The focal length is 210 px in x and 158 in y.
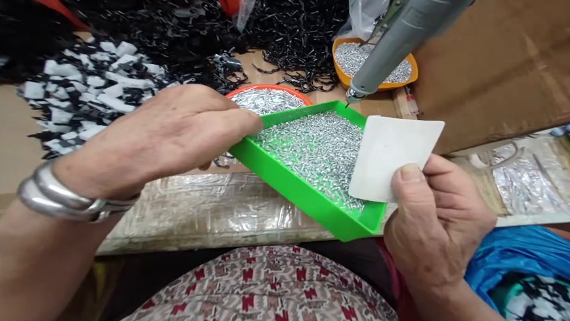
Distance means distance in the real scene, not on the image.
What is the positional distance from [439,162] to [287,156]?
12.3cm

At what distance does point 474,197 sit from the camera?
13.6cm

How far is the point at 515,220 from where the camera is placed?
1.066 ft

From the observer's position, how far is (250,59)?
0.390 metres

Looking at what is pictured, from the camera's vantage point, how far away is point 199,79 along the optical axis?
0.342 meters

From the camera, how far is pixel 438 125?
0.450ft

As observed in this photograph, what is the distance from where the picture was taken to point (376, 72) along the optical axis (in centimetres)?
19.6

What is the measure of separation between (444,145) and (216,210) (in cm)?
35.5

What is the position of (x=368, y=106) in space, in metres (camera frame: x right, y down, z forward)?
(0.157, -0.135, 0.374)

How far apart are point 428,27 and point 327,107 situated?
0.193 meters

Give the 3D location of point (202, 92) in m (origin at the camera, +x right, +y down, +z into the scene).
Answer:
(-0.052, -0.057, 0.133)

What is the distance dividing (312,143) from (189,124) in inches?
5.67

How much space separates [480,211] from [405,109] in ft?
0.968

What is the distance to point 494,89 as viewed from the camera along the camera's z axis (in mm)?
225

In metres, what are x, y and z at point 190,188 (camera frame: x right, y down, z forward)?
(-0.130, 0.051, 0.311)

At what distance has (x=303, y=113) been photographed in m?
0.278

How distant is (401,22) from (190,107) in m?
0.172

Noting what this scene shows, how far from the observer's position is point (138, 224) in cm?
29.5
